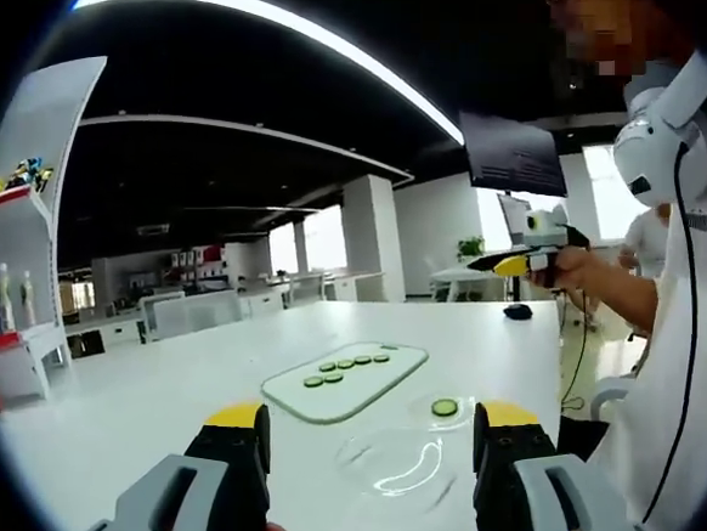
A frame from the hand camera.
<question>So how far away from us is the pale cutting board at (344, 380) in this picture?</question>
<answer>About 1.3 ft.</answer>
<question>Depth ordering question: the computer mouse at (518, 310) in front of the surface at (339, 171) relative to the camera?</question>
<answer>Yes.</answer>
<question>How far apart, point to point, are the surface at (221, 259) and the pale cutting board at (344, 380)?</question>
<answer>About 19.5 ft.</answer>
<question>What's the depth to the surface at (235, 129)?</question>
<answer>About 8.7 ft.</answer>
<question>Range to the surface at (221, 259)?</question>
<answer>About 17.9 ft.</answer>
